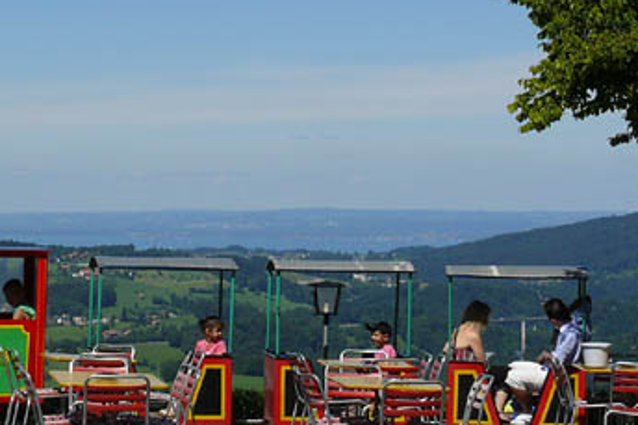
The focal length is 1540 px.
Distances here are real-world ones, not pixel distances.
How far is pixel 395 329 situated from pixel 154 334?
42.4ft

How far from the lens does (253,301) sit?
188ft

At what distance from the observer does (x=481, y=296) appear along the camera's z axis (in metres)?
20.6

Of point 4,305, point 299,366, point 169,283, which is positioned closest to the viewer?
point 299,366

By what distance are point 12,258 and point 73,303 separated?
6054 millimetres

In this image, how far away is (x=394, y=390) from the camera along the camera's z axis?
1303 cm

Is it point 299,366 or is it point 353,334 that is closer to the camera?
point 299,366

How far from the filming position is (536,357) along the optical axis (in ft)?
64.6

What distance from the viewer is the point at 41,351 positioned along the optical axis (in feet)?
60.6

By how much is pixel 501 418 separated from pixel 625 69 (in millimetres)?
4293

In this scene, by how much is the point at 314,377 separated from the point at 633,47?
216 inches

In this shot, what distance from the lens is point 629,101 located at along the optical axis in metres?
17.9

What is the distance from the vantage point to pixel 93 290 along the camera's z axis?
19.5 meters

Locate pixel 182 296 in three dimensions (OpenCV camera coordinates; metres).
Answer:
(-4.27, 2.62, 48.32)

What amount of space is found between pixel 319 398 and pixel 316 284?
4.57m

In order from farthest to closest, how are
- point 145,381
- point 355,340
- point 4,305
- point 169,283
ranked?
1. point 169,283
2. point 355,340
3. point 4,305
4. point 145,381

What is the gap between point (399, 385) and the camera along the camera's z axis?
516 inches

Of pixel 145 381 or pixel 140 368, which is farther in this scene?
pixel 140 368

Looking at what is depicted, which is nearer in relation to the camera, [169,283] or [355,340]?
[355,340]

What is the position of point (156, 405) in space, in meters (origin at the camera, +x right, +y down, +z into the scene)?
(-1.69, 2.01, 16.07)

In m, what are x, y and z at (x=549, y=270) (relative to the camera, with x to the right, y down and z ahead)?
(2.87, 0.71, 19.46)

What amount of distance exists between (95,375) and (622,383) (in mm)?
6465

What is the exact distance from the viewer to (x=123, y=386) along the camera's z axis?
12.8 metres
